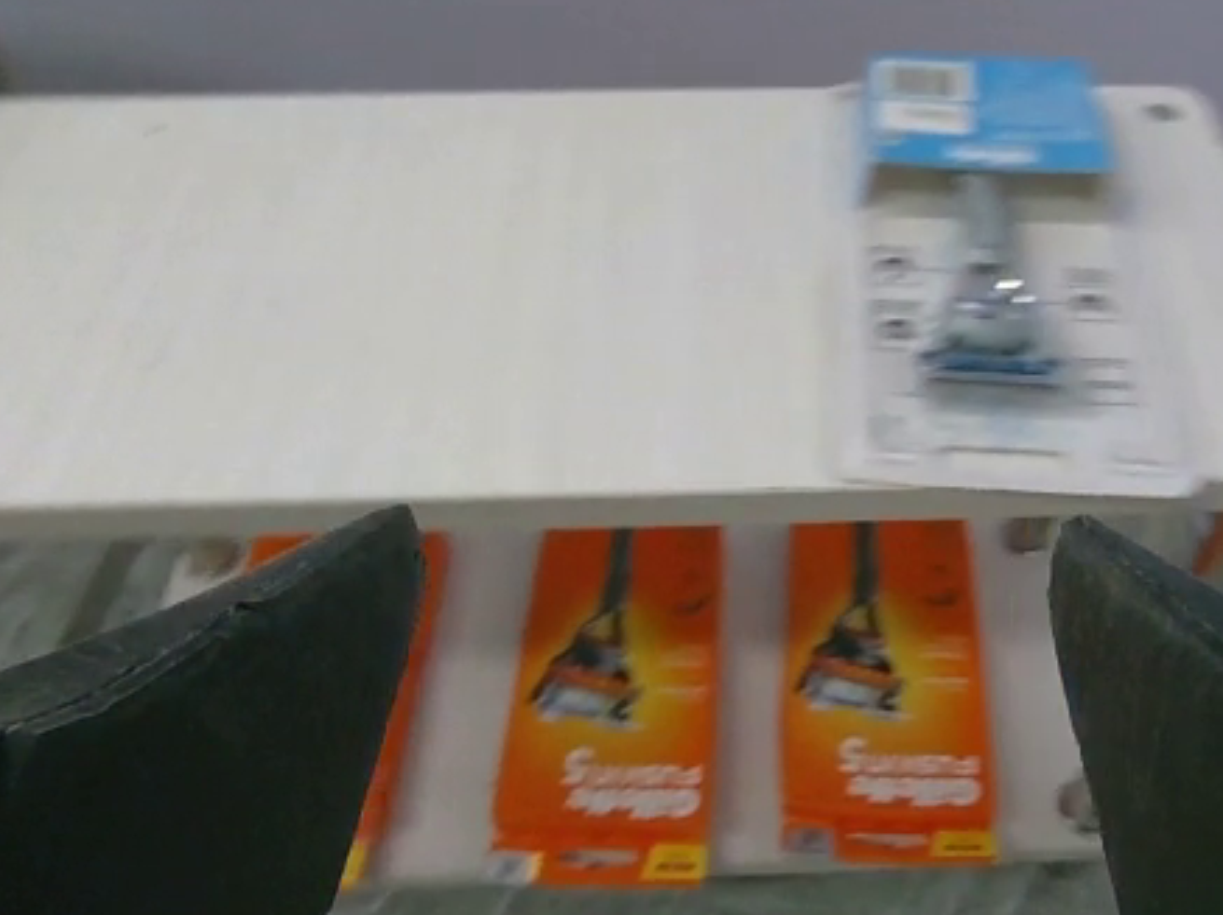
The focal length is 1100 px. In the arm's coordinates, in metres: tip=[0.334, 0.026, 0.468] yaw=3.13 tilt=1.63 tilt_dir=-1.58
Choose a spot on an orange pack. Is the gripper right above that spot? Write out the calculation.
Orange pack: at (885, 695)
Where the gripper would land: (743, 859)
Error right in the picture ≈ 0.061 m
Error up in the picture ≈ 0.178 m
Picture right, in the arm's axes = (cos(yaw), sin(yaw)) = (cos(3.13), sin(3.13)) = (-1.000, 0.012)
Picture up, in the arm's axes = (-sin(yaw), cos(yaw)) = (-0.012, -1.000)
Move = error right × picture right + error up × picture up = 0.061 × (-1.000, 0.012) + 0.178 × (-0.012, -1.000) = (-0.063, -0.177) m
New position = tip + move = (0.334, 0.026) + (-0.063, -0.177) = (0.271, -0.151) m
Length of the move = √((-0.063)² + (-0.177)²) = 0.188 m
Lined up (within 0.02 m)? 0.188 ≥ 0.02, so no
